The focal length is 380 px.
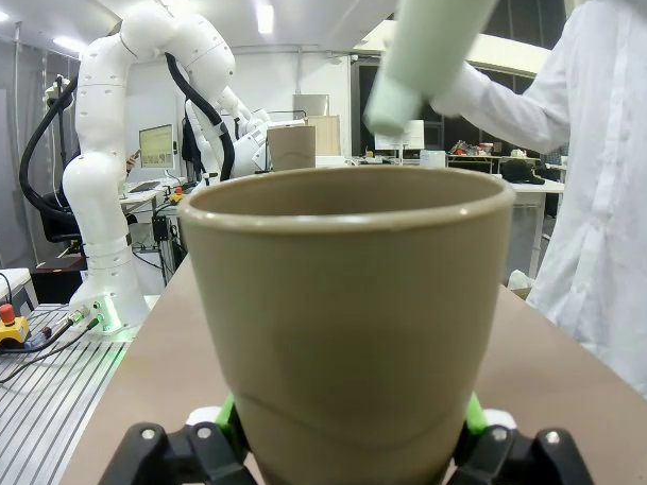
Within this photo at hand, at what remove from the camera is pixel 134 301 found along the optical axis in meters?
0.786

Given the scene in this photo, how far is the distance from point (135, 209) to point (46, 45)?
3.083 metres

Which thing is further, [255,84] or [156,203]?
[255,84]

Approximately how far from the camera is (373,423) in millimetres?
73

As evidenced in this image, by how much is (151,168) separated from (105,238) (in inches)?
108.58

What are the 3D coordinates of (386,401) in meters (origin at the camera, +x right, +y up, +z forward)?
(0.012, -0.032, 0.071)

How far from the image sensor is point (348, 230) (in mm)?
57

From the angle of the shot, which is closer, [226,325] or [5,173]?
[226,325]

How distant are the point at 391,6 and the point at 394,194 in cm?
466.3

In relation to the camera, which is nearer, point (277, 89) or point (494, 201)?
point (494, 201)

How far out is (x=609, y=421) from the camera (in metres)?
0.277

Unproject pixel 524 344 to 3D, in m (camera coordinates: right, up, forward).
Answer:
(0.264, -0.133, 0.441)

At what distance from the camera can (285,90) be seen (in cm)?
555.5

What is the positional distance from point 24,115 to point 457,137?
6134 mm

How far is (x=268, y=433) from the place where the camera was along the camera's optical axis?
0.081 metres

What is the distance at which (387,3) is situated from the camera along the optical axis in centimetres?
371.1

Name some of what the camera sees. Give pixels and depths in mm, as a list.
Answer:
- cup (347, 317): 63 mm

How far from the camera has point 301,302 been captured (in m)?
0.063
